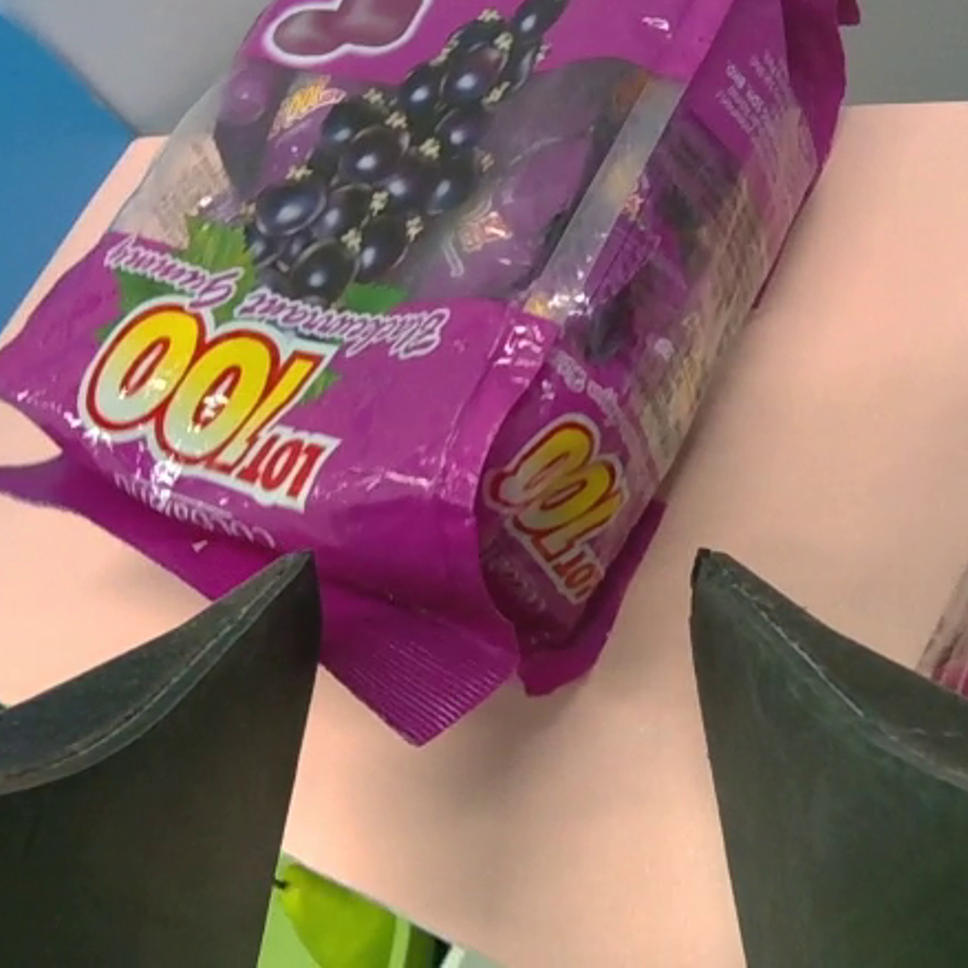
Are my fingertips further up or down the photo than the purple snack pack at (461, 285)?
down
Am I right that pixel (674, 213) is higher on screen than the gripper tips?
yes
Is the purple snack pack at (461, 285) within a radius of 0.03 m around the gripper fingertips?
no
